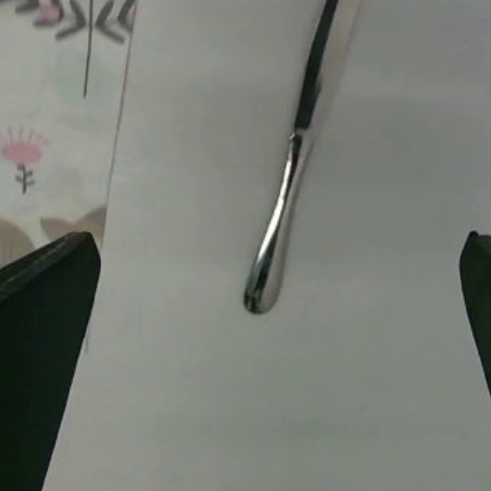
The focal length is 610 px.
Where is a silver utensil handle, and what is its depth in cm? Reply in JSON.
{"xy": [265, 281], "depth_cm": 30.8}
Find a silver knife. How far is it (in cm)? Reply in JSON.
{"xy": [330, 47], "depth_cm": 27.7}
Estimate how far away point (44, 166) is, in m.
0.272
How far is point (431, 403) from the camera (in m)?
0.350
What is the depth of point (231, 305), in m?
0.309
